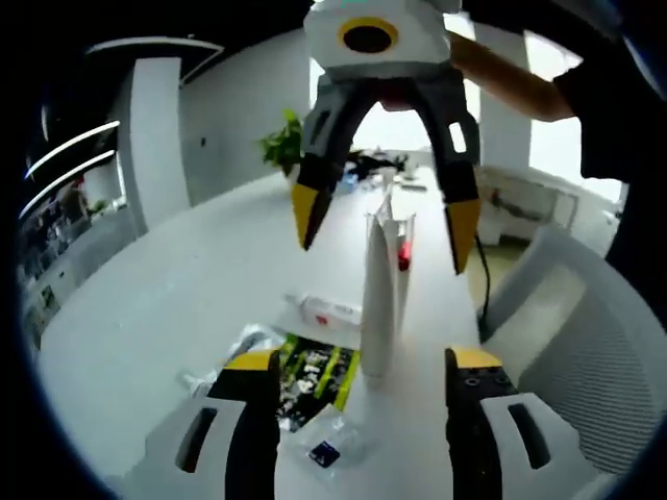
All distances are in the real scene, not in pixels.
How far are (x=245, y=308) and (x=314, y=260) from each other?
0.163 meters

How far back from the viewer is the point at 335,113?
0.122 meters

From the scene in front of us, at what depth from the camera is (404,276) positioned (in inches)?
7.12

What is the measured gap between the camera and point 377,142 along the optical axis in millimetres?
1978

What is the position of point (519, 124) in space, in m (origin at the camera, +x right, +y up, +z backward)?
(1.654, 1.327, -1.445)

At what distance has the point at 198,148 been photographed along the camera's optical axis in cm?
215.2

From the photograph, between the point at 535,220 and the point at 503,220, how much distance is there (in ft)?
1.294

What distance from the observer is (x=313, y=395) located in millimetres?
190

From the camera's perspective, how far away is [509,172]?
1.624m

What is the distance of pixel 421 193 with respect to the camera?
84.3 cm

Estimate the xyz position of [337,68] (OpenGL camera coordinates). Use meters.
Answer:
(-0.011, 0.121, -0.103)

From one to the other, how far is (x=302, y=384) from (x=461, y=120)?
10.46 inches

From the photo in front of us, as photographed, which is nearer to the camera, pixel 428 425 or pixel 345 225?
pixel 428 425

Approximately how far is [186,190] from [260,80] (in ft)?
5.271

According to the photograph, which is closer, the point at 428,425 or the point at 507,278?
the point at 428,425

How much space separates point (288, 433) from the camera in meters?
0.151

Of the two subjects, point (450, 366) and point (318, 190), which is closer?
point (450, 366)

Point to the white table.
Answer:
(156,302)

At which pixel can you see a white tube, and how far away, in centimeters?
(376, 302), 13.0 centimeters
